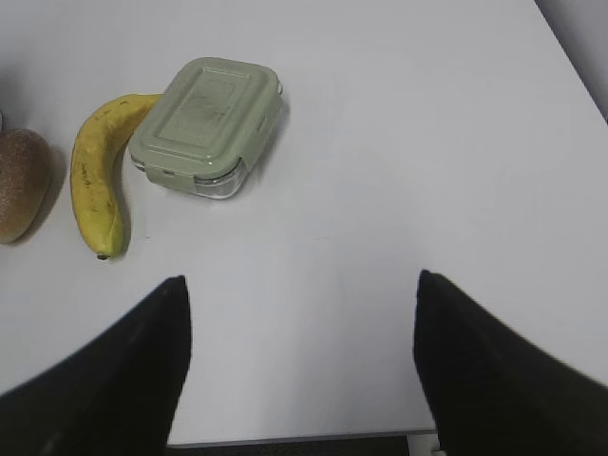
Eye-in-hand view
In terms of depth, which comes first from the camera: pixel <330, 419> or pixel <387, 73>?
=> Weighing pixel <330, 419> against pixel <387, 73> for camera distance, the nearer is pixel <330, 419>.
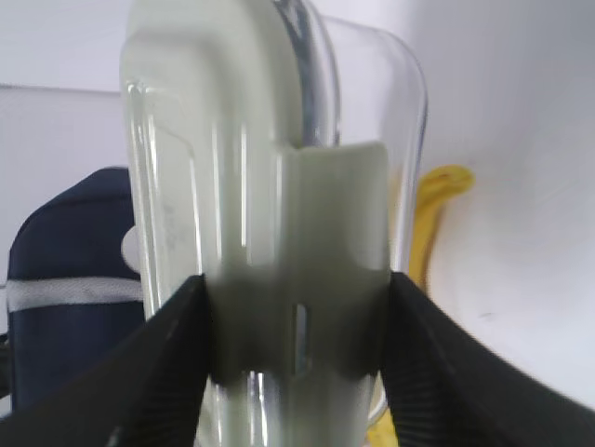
In terms of depth, which comes first from the camera: pixel <160, 255> or the box at <270, 186>?
=> Weighing pixel <160, 255> against the box at <270, 186> for camera distance, the nearer is the box at <270, 186>.
